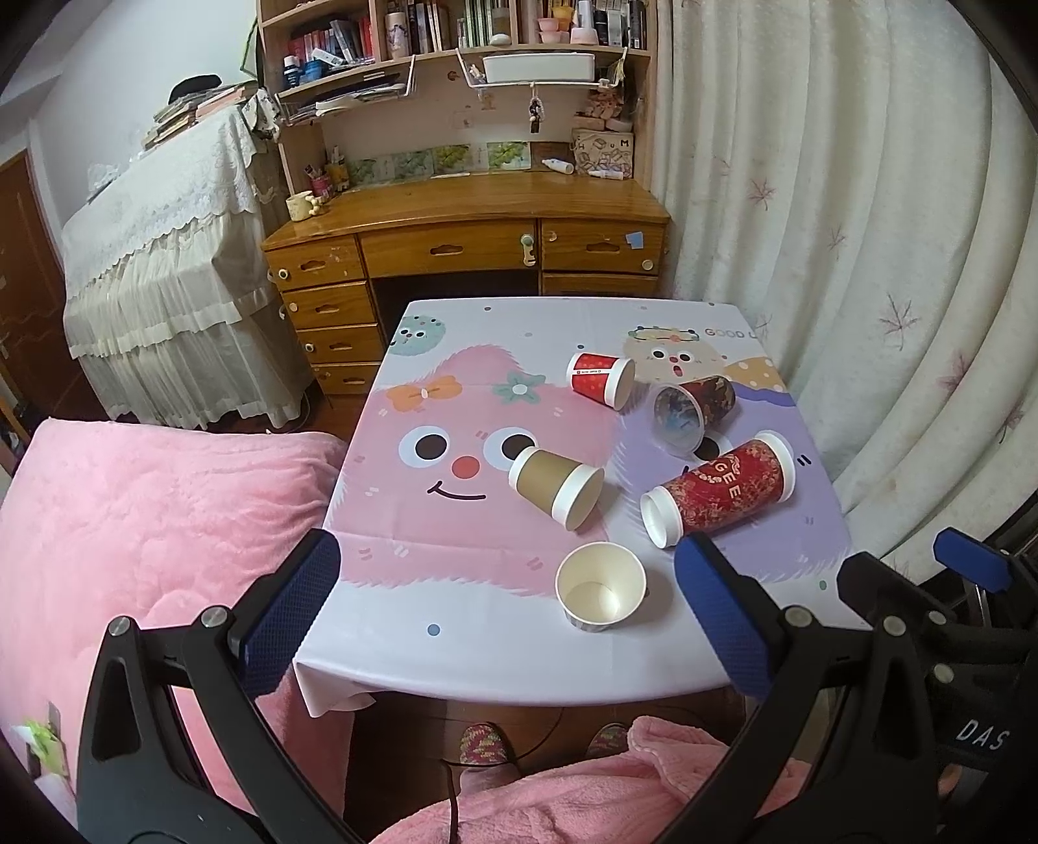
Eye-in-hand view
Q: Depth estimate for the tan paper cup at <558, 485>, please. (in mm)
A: Approx. 396mm.
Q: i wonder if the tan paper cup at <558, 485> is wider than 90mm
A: Nope.
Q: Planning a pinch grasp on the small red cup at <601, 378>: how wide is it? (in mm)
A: Approx. 63mm.
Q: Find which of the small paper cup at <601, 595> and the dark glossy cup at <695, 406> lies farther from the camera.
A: The dark glossy cup.
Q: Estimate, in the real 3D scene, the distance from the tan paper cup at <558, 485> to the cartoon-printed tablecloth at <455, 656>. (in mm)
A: Approx. 205mm.
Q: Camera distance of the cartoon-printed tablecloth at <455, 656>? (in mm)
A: Approx. 336mm.
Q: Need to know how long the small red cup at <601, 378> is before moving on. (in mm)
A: Approx. 92mm.
